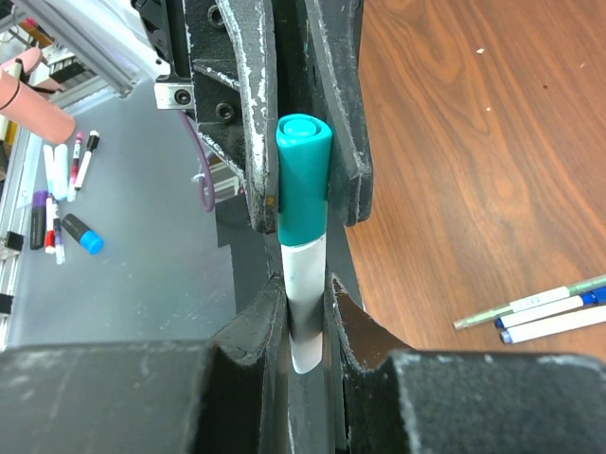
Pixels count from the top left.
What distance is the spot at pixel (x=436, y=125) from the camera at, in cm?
Roughly 43.6cm
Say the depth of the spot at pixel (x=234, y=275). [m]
Roughly 0.456m
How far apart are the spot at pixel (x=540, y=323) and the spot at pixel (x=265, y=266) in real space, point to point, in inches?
Roughly 11.2in
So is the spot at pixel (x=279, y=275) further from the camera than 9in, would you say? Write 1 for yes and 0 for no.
0
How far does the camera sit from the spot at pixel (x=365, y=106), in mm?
Roughly 483mm
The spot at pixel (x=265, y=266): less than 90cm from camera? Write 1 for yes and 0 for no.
1
